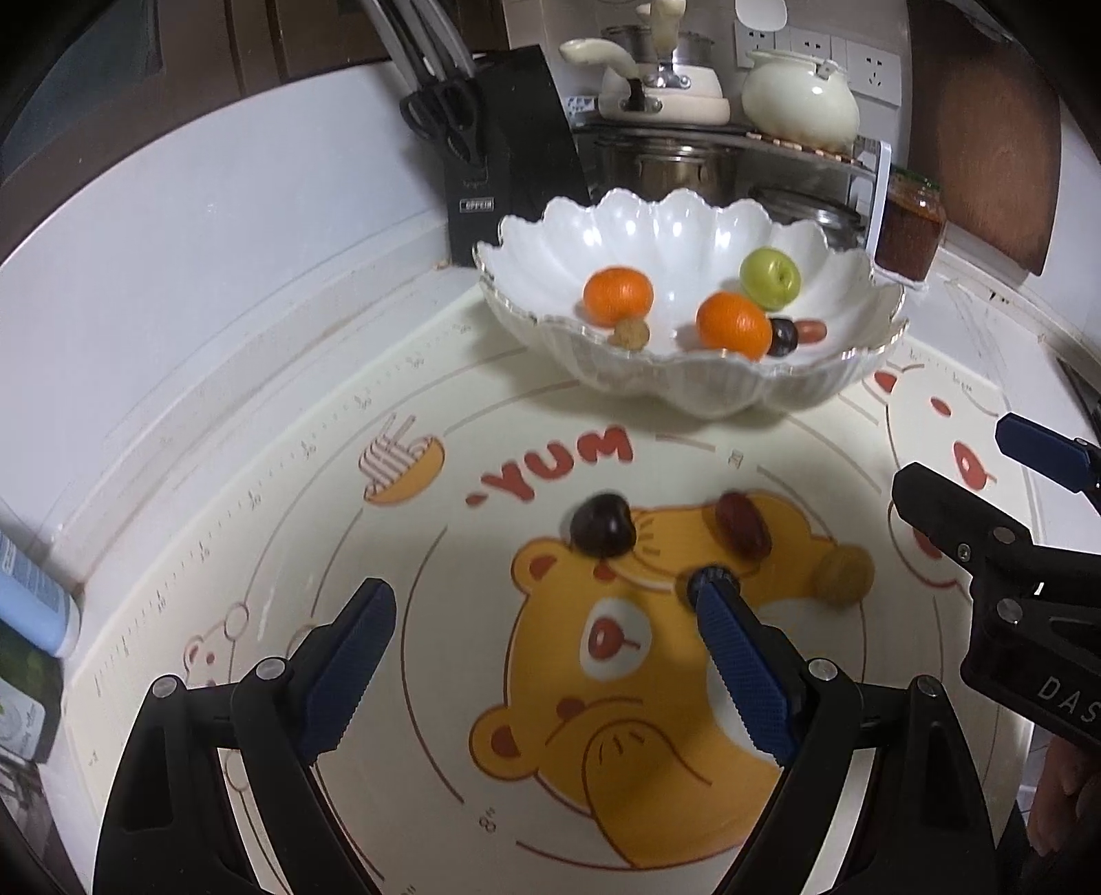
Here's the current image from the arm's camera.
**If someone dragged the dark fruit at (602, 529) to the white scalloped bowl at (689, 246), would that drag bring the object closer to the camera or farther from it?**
farther

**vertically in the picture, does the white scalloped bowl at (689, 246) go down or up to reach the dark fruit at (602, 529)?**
down

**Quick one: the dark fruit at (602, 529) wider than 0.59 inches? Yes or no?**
yes

